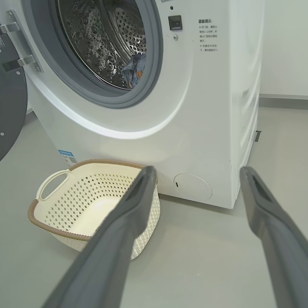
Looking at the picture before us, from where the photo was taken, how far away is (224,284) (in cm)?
42.6

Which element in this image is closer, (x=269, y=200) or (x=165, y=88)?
(x=269, y=200)

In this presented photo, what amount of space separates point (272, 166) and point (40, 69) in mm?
736

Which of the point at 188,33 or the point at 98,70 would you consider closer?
the point at 188,33

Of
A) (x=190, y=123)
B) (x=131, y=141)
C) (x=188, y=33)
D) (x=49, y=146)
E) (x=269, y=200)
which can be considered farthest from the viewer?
(x=49, y=146)

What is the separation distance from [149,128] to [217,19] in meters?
0.27

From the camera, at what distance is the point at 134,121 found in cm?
54.8

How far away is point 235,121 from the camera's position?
44.2cm

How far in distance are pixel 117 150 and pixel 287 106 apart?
0.88m

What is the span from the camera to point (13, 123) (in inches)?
22.68

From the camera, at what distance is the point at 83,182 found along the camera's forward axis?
0.69 metres

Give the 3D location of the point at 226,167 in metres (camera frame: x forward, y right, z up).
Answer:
(0.474, 0.168, -0.030)

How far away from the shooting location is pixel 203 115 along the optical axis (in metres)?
0.42

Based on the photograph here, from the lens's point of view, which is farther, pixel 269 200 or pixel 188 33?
pixel 188 33

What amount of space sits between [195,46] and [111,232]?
14.22 inches

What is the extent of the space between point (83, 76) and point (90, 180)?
29.8cm

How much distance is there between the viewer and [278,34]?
0.79 m

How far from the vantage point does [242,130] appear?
52.6cm

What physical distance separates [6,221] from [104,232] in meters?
0.85

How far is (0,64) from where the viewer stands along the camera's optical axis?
53.3 centimetres

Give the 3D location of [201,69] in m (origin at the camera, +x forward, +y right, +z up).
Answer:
(0.375, 0.083, 0.148)

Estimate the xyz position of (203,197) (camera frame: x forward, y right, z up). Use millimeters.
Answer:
(575, 138, -122)

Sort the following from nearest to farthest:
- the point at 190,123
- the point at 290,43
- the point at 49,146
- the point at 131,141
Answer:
1. the point at 190,123
2. the point at 131,141
3. the point at 290,43
4. the point at 49,146
